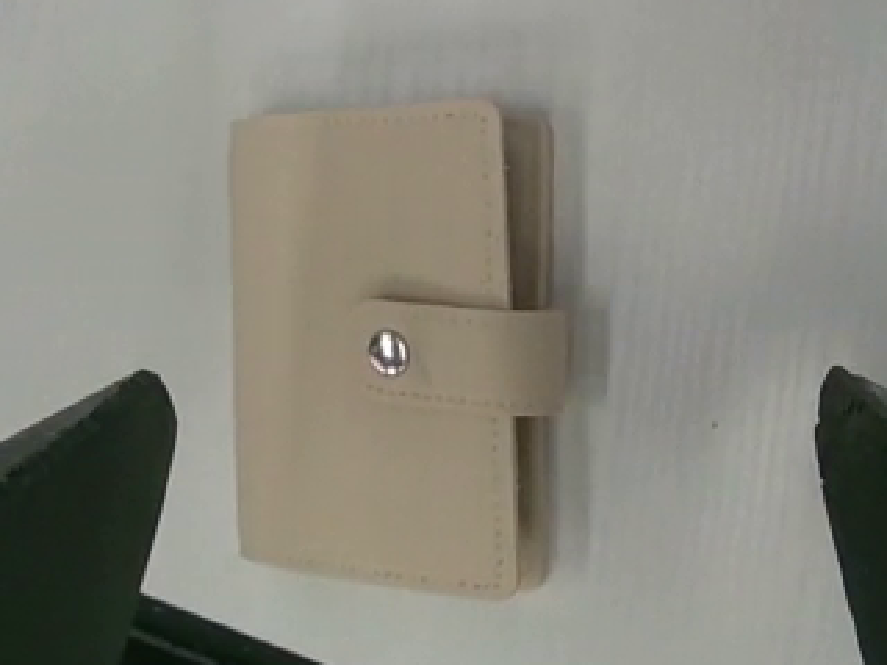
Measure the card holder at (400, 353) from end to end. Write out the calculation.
True span ≈ 10.2 cm
Endpoints: (396, 110), (404, 587)
Apparent span = √((404 - 396)² + (587 - 110)²) = 477 px
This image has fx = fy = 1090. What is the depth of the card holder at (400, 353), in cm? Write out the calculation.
Depth = focal length × true span / apparent span = 1090 × 10.2 / 477 = 23.3 cm
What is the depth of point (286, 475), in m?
0.25
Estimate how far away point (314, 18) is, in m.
0.26
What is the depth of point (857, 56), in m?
0.20
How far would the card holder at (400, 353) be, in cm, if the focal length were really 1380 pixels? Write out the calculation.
Depth = focal length × true span / apparent span = 1380 × 10.2 / 477 = 29.5 cm
